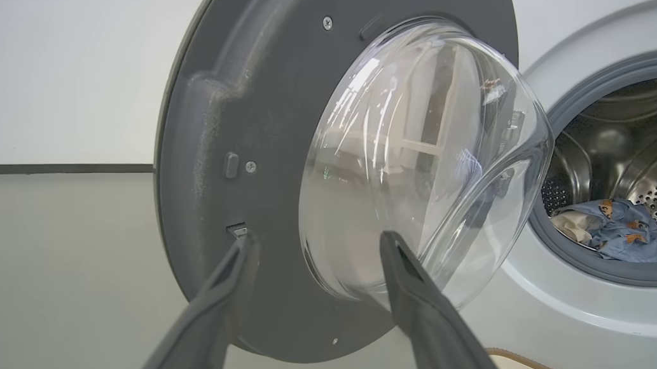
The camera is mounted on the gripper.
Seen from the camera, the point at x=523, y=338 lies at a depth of 530 millimetres.
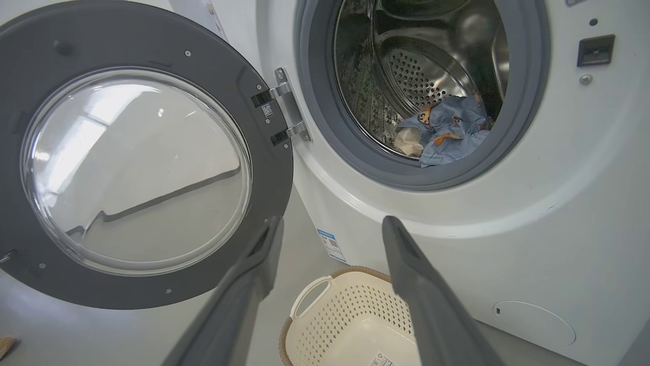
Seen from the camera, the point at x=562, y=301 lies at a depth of 283 millimetres.
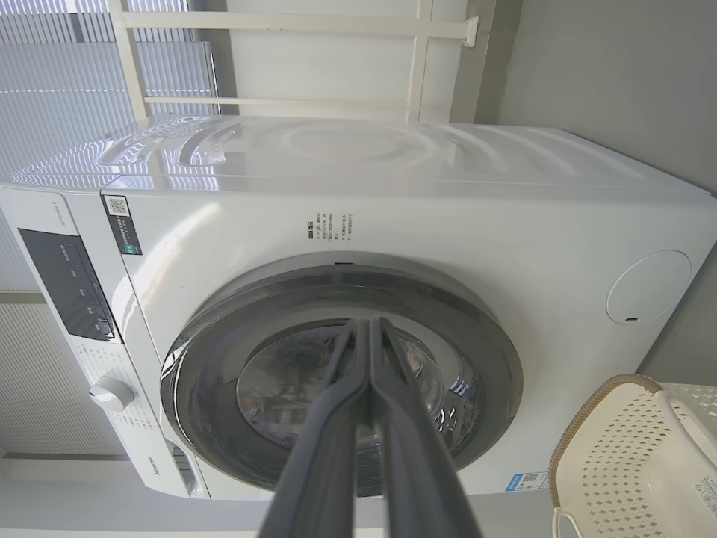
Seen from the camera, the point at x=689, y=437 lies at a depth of 297 millimetres.
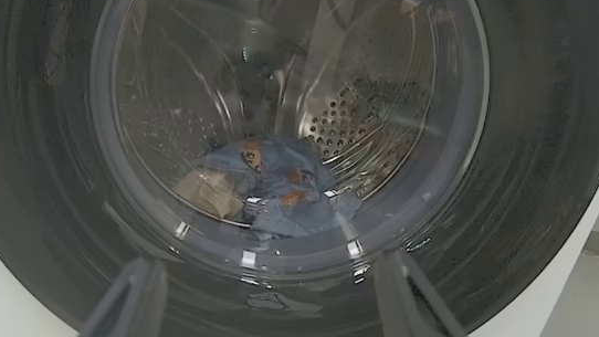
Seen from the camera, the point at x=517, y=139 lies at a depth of 384 millimetres.
